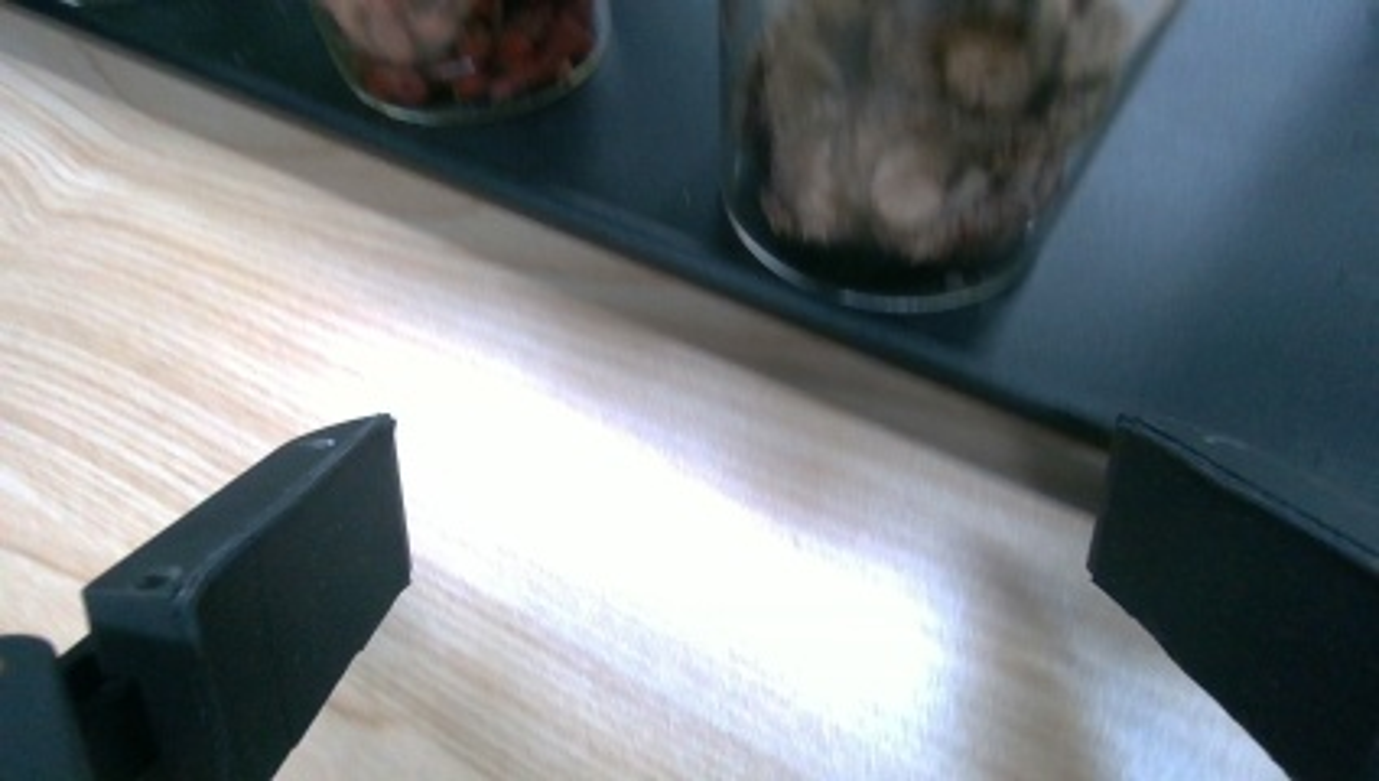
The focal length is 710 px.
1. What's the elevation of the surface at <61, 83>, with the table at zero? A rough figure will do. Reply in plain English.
It's 0 centimetres up.
